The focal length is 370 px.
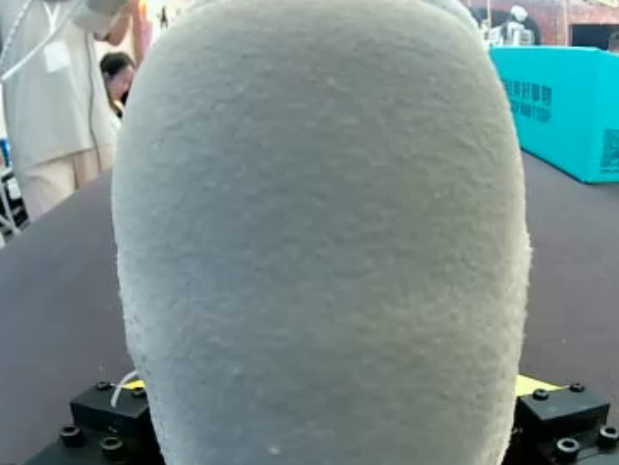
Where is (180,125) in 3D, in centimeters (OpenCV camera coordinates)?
(-1.7, -1.4, 4.5)

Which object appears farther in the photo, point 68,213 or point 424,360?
point 68,213

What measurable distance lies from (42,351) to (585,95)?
0.488m

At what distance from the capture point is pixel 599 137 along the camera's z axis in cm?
26.8

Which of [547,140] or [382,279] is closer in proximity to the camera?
[382,279]

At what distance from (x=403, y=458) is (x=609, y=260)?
224 millimetres

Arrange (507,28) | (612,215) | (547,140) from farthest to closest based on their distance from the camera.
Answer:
(507,28) → (547,140) → (612,215)

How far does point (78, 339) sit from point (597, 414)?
227 mm

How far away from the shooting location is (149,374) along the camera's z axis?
51 millimetres

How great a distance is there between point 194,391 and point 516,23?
5.365 meters

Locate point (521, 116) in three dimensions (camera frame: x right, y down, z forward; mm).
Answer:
(275, -155, 403)

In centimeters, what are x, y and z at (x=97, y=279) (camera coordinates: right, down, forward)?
(-15.3, 3.3, 22.9)

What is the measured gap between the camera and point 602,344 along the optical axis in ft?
0.396

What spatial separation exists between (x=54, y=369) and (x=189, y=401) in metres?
0.161

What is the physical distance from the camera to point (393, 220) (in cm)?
4.3

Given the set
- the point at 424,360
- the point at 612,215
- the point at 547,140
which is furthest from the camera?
the point at 547,140

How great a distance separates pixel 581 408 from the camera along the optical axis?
0.184 ft

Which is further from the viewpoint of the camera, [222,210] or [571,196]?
[571,196]

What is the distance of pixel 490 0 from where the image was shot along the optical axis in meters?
4.295

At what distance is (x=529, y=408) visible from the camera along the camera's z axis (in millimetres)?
63

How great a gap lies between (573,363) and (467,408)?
0.391 feet

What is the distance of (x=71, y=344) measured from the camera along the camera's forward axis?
166mm

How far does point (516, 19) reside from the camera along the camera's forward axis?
3688 mm
